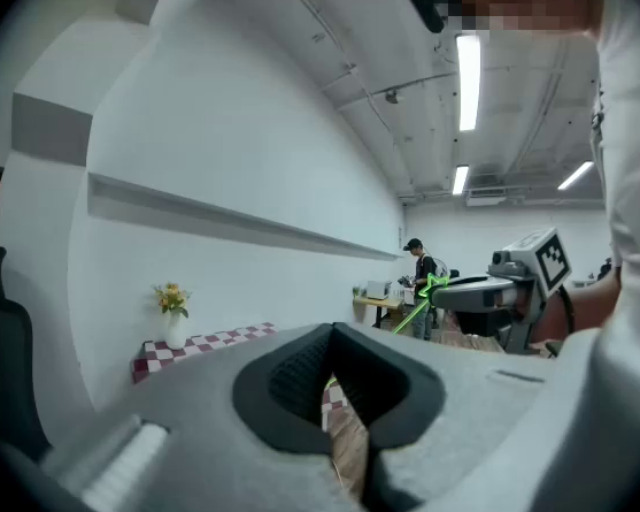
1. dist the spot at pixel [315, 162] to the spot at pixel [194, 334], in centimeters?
approx 155.7 cm
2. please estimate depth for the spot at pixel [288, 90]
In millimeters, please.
The spot at pixel [288, 90] sits about 1103 mm away.
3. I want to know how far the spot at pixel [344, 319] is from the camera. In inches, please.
Approximately 85.1 in.
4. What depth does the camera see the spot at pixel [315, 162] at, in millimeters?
Its depth is about 1425 mm.
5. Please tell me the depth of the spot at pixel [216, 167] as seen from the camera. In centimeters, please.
77.5 cm from the camera.
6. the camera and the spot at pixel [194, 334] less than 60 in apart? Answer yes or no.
yes
